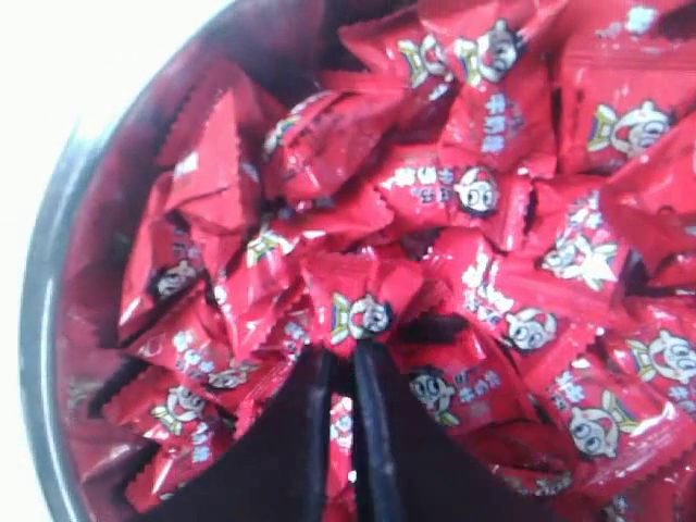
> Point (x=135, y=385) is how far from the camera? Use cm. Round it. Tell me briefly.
From where the picture was taken, point (x=135, y=385) is about 15 cm away.
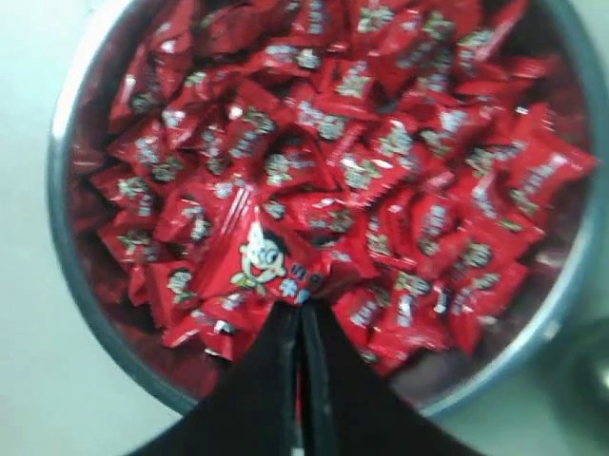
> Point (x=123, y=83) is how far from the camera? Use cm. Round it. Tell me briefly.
From where the picture was taken, point (x=123, y=83) is about 21 cm away.
